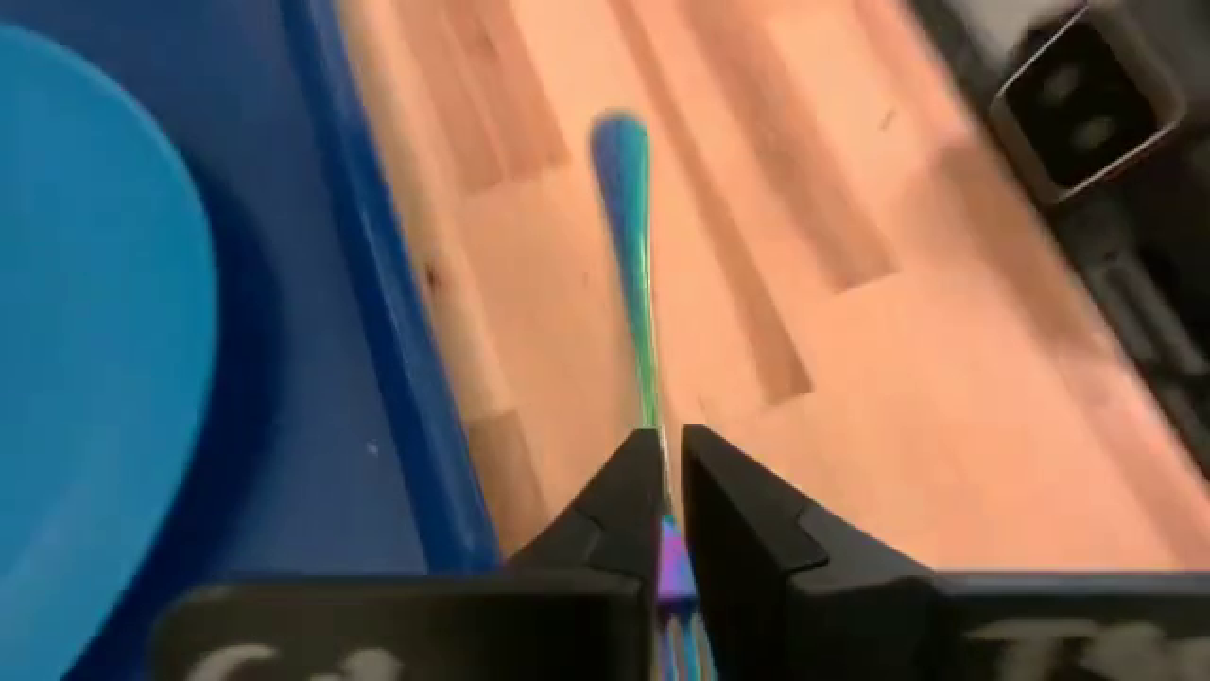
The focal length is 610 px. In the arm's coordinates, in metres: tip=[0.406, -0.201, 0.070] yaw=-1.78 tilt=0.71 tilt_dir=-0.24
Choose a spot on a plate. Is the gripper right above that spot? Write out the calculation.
Plate: at (106, 254)
Where the gripper would land: (641, 499)
Error right in the image ≈ -0.158 m
Error up in the image ≈ 0.068 m
Image right, in the arm's axes = (cos(yaw), sin(yaw)) = (cos(-1.78), sin(-1.78)) = (-0.208, -0.978)
Image up, in the arm's axes = (-sin(yaw), cos(yaw)) = (0.978, -0.208)
Move = error right · image right + error up · image up = -0.158 · (-0.208, -0.978) + 0.068 · (0.978, -0.208) = (0.099, 0.140) m
Target = tip + move = (0.406, -0.201) + (0.099, 0.140) = (0.505, -0.061) m
Length of the move = √(0.099² + 0.140²) = 0.171 m
Lined up (within 0.02 m)? 0.171 ≥ 0.02, so no
